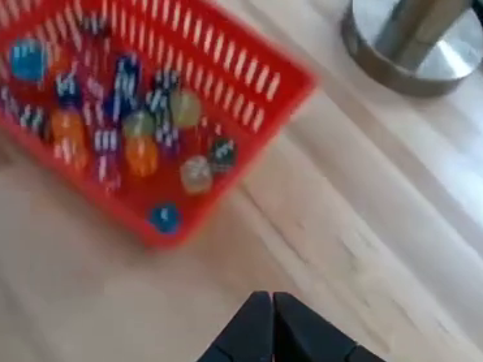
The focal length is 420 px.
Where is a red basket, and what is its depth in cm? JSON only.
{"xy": [182, 34], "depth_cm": 22.3}
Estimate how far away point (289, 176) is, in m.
0.245
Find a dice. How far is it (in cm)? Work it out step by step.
Position in the image: (197, 176)
Edge pixels: (191, 158), (200, 193)
Span in the image = √((200 - 191)² + (193 - 158)²) = 36 px
Actual span ≈ 1.9 cm
Depth = focal length × actual span / span in the image = 420 × 1.9 / 36 = 22.2 cm
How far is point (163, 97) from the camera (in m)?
0.231
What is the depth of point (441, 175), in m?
0.265
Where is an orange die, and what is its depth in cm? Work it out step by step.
Position in the image: (142, 150)
Edge pixels: (141, 137), (141, 176)
Span in the image = 176 - 137 = 39 px
Actual span ≈ 2.1 cm
Depth = focal length × actual span / span in the image = 420 × 2.1 / 39 = 22.6 cm
